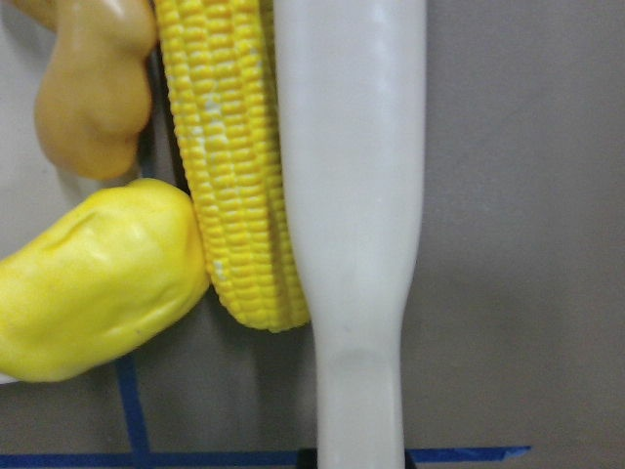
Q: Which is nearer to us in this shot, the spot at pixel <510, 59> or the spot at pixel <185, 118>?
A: The spot at pixel <185, 118> is nearer the lens.
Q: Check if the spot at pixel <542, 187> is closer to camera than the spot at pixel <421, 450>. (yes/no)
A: yes
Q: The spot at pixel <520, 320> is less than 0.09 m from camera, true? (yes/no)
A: no
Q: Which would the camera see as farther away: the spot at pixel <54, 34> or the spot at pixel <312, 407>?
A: The spot at pixel <312, 407> is the farther one.
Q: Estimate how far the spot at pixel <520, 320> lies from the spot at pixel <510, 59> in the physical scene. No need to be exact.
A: They're about 0.12 m apart.
